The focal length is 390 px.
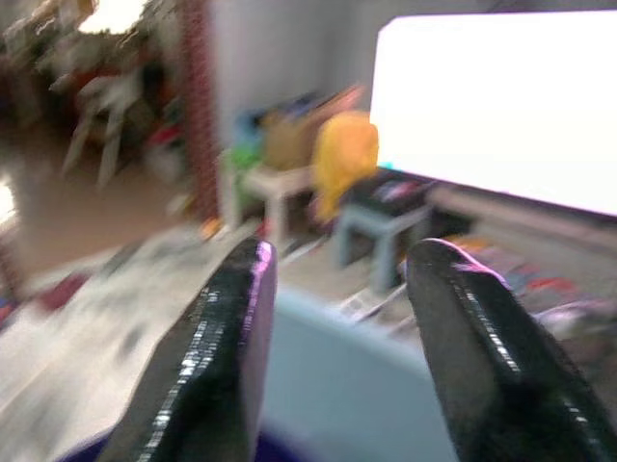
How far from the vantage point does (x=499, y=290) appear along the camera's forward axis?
70mm

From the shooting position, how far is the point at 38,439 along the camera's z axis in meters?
0.930

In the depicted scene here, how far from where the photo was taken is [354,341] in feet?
1.270

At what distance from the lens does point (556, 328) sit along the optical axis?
0.904 metres
